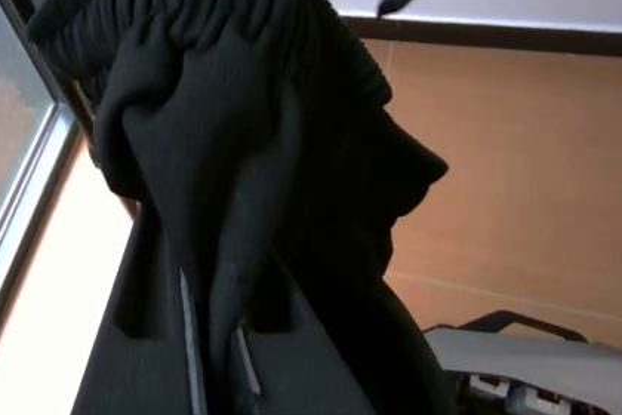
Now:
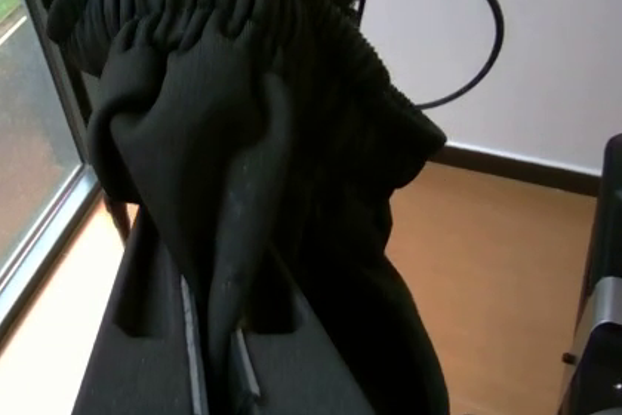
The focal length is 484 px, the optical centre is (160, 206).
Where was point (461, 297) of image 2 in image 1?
[476, 187]
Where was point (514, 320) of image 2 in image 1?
[533, 204]
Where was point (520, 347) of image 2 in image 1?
[541, 231]
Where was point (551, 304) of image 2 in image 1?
[571, 182]
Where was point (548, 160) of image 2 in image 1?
[563, 25]
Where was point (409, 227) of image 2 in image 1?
[416, 120]
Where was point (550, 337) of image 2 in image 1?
[571, 216]
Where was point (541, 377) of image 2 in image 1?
[564, 258]
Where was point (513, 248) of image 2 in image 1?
[527, 127]
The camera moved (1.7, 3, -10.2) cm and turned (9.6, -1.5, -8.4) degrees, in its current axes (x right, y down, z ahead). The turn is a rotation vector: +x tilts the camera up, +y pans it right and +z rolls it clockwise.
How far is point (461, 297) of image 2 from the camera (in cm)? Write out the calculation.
In image 1: (476, 187)
Lens distortion: small
Corrected for the turn = (476, 187) rotated by (-9.6, 1.5, 8.4) degrees = (493, 318)
Parallax in x = 493 - 461 = 32 px
Pixels from centre = 493 - 160 = 333 px
Depth = (focal length * move right - pixels from centre * move ahead) / parallax = (484 * 1.7 - 333 * (-10.2)) / 32 = (822.8 - (-3396.6)) / 32 = 4219.4 / 32 = 131.9 cm
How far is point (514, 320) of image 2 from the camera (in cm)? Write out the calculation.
In image 1: (533, 204)
Lens distortion: small
Corrected for the turn = (533, 204) rotated by (-9.6, 1.5, 8.4) degrees = (553, 345)
Parallax in x = 553 - 514 = 39 px
Pixels from centre = 553 - 160 = 393 px
Depth = (focal length * move right - pixels from centre * move ahead) / parallax = (484 * 1.7 - 393 * (-10.2)) / 39 = (822.8 - (-4008.6)) / 39 = 4831.4 / 39 = 123.9 cm
